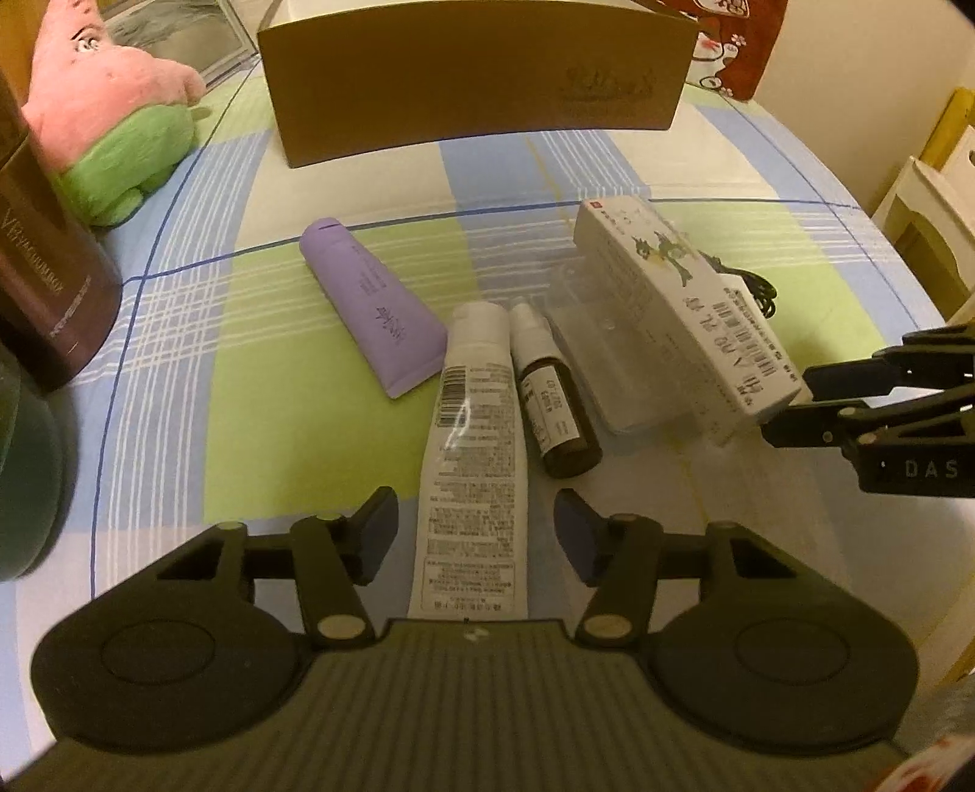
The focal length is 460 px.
Printed on a clear overhead transparency and flipped over, which side of the dark small bottle at column 558, row 418 would the purple tube at column 375, row 314 show up on, right or left?
right
Viewed in portrait after an anticlockwise quarter-turn, does the white medicine carton at column 689, row 305 lie toward the bottom or top?
top
On which side should I place a label so it stays clear of the white medicine carton at column 689, row 305, left or right?
left
After rotating the photo 90 degrees counterclockwise, is the purple tube at column 375, row 314 higher or lower than the dark small bottle at column 558, row 418?
lower
